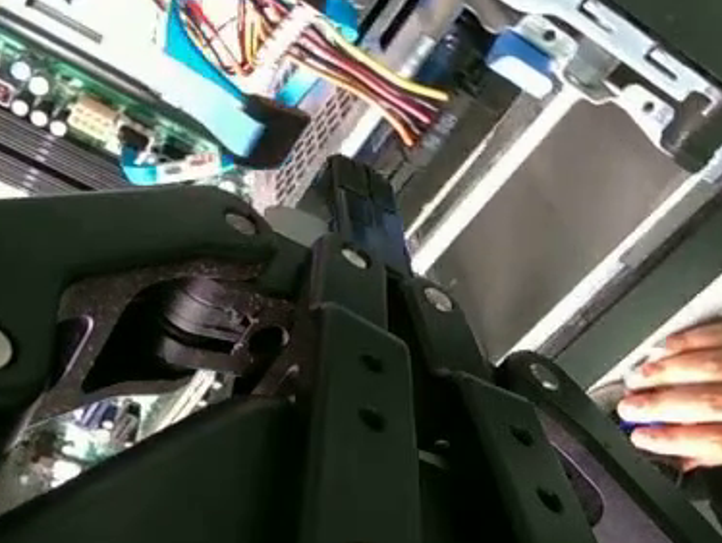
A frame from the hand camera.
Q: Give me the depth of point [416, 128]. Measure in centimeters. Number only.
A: 20.2
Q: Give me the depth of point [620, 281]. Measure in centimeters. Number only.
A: 22.7
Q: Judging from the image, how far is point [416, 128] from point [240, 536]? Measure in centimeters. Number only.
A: 14.7
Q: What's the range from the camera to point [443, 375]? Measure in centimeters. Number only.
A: 11.0
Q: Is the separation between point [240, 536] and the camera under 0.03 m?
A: no
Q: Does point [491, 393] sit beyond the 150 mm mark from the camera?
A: no
